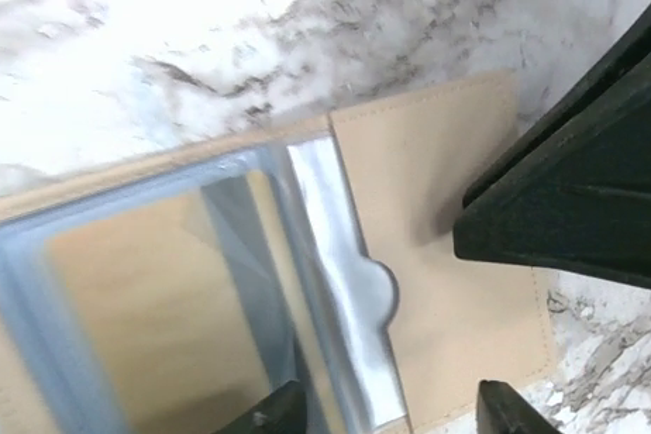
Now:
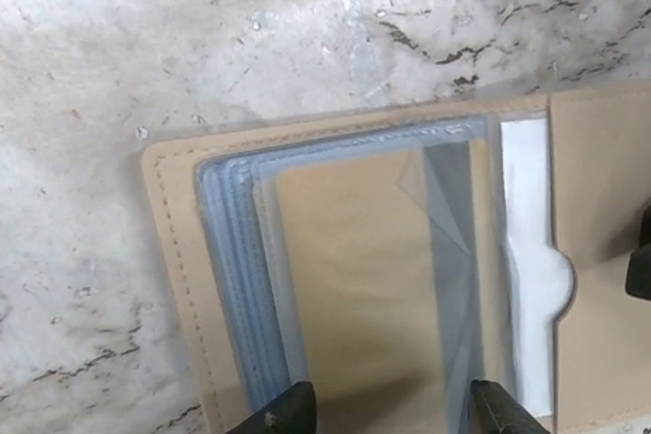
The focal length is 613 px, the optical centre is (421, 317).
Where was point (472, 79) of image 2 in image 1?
[265, 107]
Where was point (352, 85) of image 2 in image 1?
[137, 128]
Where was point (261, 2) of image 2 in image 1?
[18, 56]
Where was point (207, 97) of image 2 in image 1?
out of view
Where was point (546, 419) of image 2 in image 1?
[400, 421]
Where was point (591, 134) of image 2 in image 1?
[390, 147]
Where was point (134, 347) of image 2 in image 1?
out of view
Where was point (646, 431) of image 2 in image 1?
hidden
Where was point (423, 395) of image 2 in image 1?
hidden
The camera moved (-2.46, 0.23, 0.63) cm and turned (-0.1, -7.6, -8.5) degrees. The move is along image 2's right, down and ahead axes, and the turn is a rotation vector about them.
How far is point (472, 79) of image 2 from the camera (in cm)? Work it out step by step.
In image 1: (265, 107)
Lens distortion: small
With the camera's turn undone = (265, 107) rotated by (0.1, 7.6, 8.5) degrees = (381, 96)
Disparity in x = 381 - 472 = -91 px
Pixels from centre = 381 - 421 = -40 px
Depth = (focal length * move right - pixels from centre * move ahead) / disparity = (613 * (-2.46) - (-40) * 0.63) / (-91) = (-1507.98 - (-25.2)) / (-91) = -1482.78 / (-91) = 16.3 cm
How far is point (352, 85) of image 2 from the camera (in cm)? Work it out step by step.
In image 1: (137, 128)
Lens distortion: small
With the camera's turn undone = (137, 128) rotated by (0.1, 7.6, 8.5) degrees = (259, 104)
Disparity in x = 259 - 352 = -93 px
Pixels from centre = 259 - 421 = -162 px
Depth = (focal length * move right - pixels from centre * move ahead) / disparity = (613 * (-2.46) - (-162) * 0.63) / (-93) = (-1507.98 - (-102.06)) / (-93) = -1405.92 / (-93) = 15.1 cm
